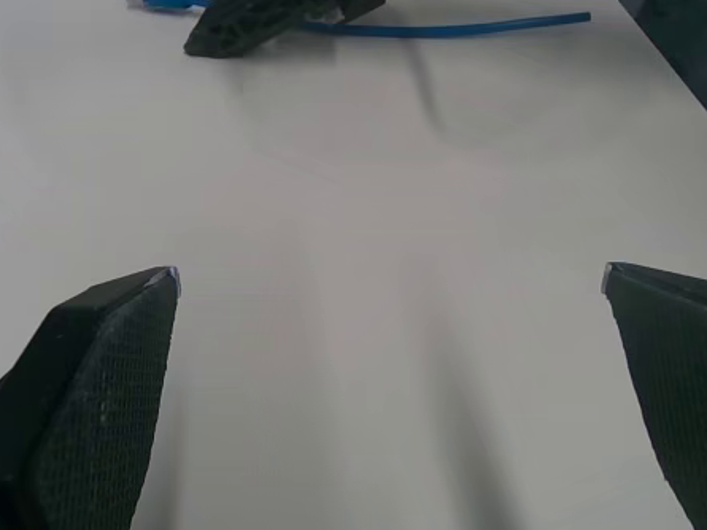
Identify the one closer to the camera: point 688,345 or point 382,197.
Point 688,345.
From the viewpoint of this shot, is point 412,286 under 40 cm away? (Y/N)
Y.
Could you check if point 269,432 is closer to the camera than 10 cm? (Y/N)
N.
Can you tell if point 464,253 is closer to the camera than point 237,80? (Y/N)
Y.
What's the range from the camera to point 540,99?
About 29.8 cm.
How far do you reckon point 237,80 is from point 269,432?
About 19.0 cm.
